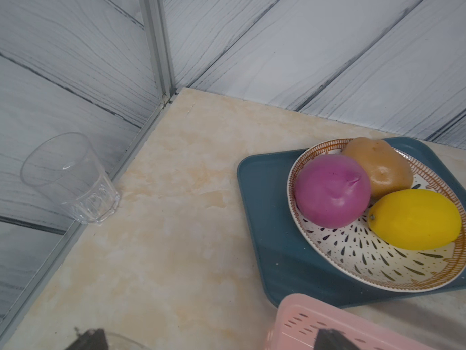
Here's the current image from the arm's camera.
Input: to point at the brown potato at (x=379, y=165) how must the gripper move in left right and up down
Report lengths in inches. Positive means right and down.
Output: 8.4, -0.1
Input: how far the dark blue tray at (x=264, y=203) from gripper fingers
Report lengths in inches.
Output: 9.7
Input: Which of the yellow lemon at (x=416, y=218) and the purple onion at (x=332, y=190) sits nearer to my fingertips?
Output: purple onion
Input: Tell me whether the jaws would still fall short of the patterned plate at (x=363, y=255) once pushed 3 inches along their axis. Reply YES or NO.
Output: YES.
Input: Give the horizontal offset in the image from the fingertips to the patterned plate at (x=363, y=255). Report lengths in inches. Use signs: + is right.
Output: 7.7
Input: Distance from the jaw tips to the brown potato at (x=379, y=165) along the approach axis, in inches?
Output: 7.7
